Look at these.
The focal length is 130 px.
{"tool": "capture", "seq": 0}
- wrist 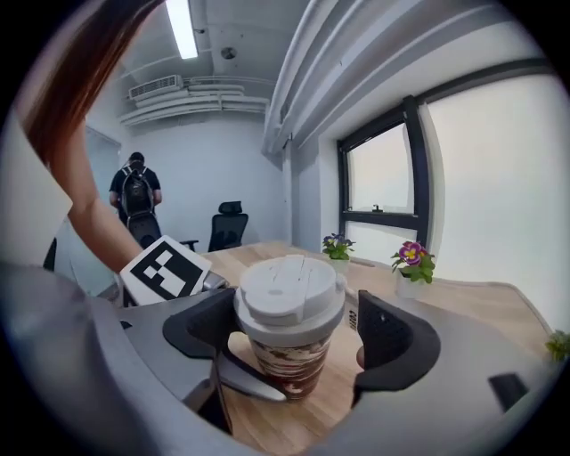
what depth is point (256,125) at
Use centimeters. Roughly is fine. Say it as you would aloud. two hundred twelve centimetres
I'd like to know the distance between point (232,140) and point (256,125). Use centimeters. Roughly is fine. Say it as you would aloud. fifty-four centimetres
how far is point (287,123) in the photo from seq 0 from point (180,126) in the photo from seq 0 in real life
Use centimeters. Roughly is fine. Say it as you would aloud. two hundred eight centimetres
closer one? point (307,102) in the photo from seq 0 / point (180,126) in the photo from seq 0 point (307,102) in the photo from seq 0
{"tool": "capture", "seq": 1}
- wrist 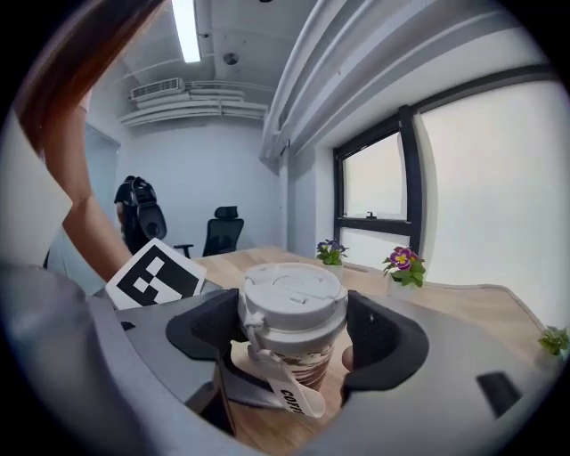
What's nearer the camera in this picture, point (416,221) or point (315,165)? point (416,221)
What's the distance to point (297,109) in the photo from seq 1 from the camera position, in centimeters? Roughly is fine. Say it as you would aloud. one hundred four centimetres
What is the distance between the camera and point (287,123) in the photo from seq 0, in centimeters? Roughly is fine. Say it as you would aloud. one hundred thirty-four centimetres
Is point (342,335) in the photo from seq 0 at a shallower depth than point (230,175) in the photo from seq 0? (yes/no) yes
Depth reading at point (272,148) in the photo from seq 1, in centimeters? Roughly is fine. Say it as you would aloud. one hundred ninety-one centimetres
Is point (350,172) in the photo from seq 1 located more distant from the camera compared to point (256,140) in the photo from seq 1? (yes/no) no
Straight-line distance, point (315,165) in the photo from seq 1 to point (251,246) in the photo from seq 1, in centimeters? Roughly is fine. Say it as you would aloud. one hundred seventy-three centimetres
